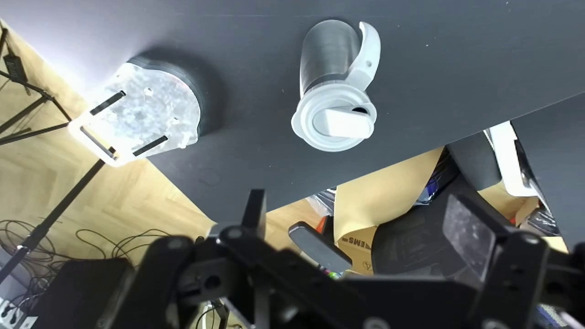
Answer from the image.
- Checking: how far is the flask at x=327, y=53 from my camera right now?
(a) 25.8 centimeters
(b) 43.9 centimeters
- b
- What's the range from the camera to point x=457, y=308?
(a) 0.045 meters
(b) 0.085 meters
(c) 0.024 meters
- b
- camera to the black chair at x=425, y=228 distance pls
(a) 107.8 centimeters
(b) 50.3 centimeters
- a
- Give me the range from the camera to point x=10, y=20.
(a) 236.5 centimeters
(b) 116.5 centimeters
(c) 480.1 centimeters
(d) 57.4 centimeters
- d
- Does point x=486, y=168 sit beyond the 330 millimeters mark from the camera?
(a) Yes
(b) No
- a
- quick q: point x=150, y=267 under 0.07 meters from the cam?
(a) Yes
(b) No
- b
